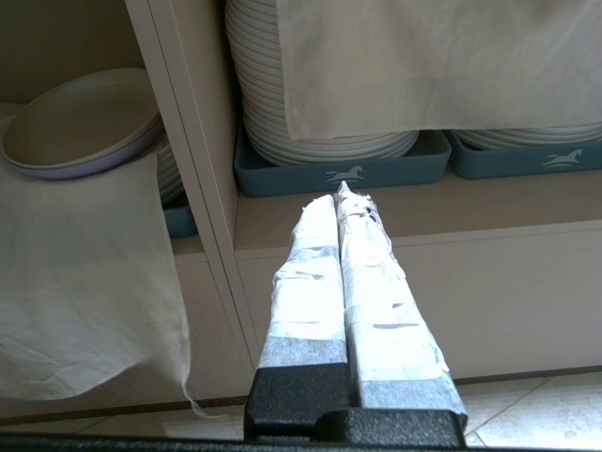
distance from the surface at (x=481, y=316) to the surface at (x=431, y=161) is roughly two hundred twenty-seven millimetres
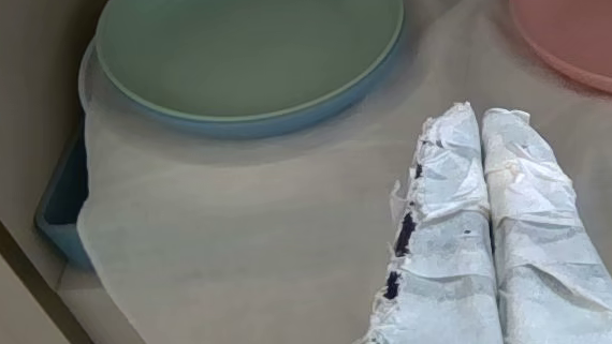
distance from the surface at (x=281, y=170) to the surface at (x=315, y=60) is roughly ninety-seven millimetres
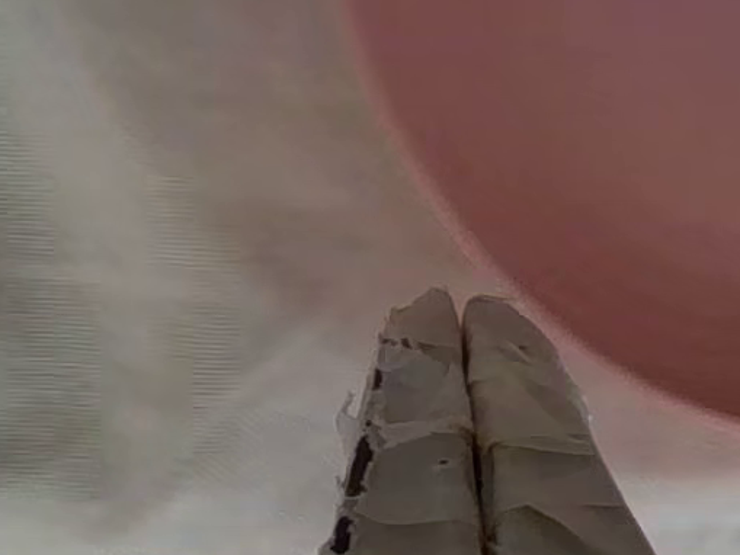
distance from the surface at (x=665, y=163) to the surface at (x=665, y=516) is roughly seventy-two millimetres
